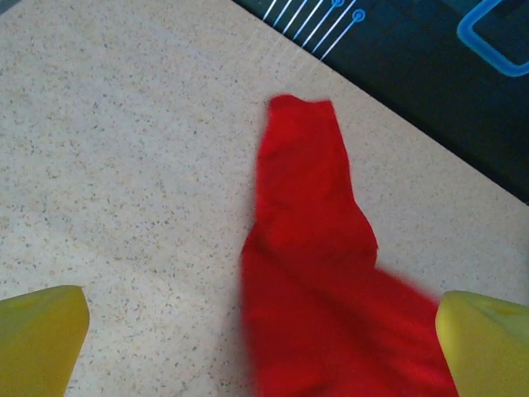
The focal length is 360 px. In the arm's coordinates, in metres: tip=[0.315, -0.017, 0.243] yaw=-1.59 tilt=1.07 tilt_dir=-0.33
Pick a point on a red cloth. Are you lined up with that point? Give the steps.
Red cloth: pixel (336, 328)
Where the gripper would land if lowered vertically: (117, 351)
Offset right in the image ≈ 0.195 m
Offset up in the image ≈ 0.026 m
Image right, in the arm's axes = (cos(yaw), sin(yaw)) = (cos(-1.59), sin(-1.59)) = (-0.019, -1.000)
Image up, in the arm's axes = (-sin(yaw), cos(yaw)) = (1.000, -0.019)
Move = offset right × image right + offset up × image up = 0.195 × (-0.019, -1.000) + 0.026 × (1.000, -0.019) = (0.022, -0.195) m
New position = tip + move = (0.315, -0.017) + (0.022, -0.195) = (0.337, -0.212) m
Distance to move = √(0.022² + (-0.195)²) = 0.196 m
Lined up (within 0.02 m)? 0.196 ≥ 0.02, so no
